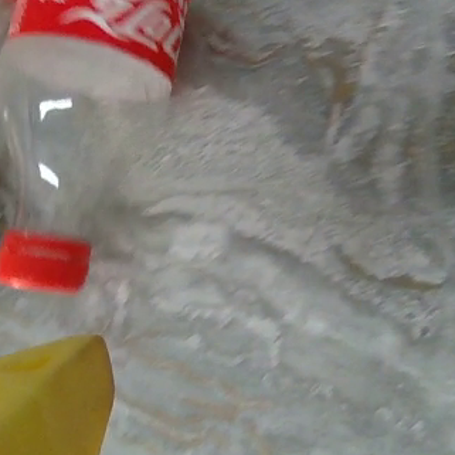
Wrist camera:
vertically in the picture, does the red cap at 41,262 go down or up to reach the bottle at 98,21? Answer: up
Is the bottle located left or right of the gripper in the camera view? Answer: left
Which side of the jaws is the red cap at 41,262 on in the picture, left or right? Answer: left
